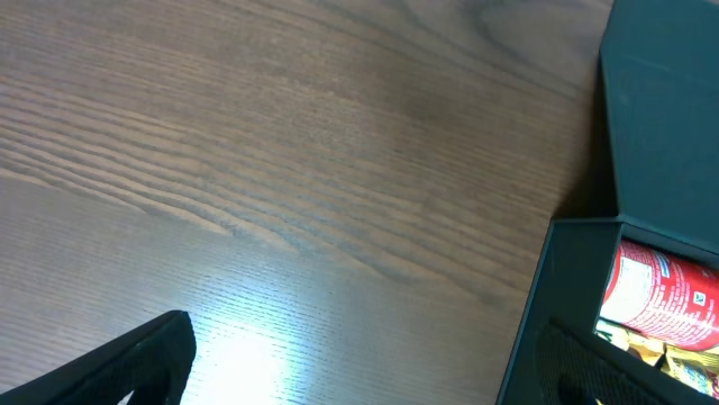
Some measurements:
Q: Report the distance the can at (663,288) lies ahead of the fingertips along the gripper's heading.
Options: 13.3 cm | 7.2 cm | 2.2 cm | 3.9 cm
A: 13.3 cm
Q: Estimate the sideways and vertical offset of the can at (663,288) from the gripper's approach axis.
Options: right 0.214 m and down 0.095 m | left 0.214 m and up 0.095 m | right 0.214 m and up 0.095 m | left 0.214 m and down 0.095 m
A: right 0.214 m and down 0.095 m
